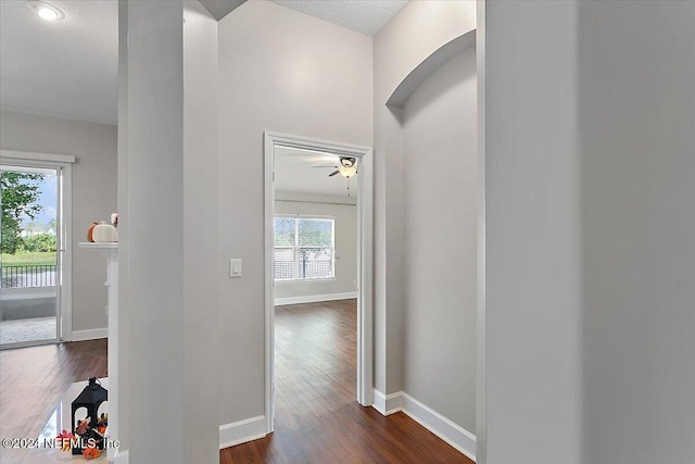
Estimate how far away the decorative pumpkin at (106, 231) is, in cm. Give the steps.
Opposite edges: (91, 232), (118, 232)
Real size: about 15.9 cm
Size in the image = 118 - 91 = 27 px
Focal length: about 340 px
Distance = focal length * real size / size in the image = 340 * 15.9 / 27 = 200.2 cm
